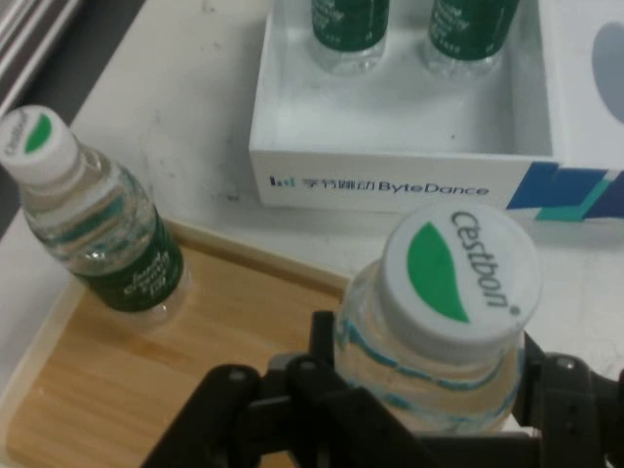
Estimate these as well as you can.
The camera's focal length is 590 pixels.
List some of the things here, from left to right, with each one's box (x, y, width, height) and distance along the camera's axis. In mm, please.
wooden tray: [0, 224, 346, 244]; 391 mm
white cardboard box: [250, 0, 374, 221]; 389 mm

